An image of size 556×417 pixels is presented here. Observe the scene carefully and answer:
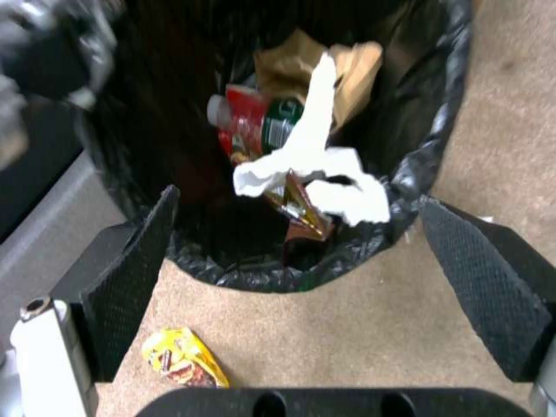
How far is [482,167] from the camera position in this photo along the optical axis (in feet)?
1.420

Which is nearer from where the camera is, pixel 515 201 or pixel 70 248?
pixel 515 201

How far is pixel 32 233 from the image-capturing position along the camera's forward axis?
0.464 meters

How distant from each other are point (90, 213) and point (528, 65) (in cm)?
80.8

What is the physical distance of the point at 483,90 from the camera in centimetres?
48.9

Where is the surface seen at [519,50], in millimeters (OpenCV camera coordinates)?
(429, -213, 501)

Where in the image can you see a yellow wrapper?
(182, 359)

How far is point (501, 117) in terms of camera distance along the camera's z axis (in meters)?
0.457

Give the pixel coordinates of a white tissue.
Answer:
(315, 168)

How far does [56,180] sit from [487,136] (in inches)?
28.84

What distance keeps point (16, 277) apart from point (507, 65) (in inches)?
35.04

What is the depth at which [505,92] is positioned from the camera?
475 millimetres

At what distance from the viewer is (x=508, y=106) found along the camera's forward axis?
0.462 meters

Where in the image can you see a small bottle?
[255,124]

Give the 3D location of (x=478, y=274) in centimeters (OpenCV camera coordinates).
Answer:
(6.3, 1.6, 8.9)

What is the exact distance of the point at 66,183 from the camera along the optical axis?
485 millimetres

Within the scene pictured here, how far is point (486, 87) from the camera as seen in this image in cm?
49.1

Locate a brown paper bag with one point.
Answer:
(289, 69)

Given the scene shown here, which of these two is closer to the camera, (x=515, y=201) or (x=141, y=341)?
(x=515, y=201)

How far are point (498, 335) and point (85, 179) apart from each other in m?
0.587
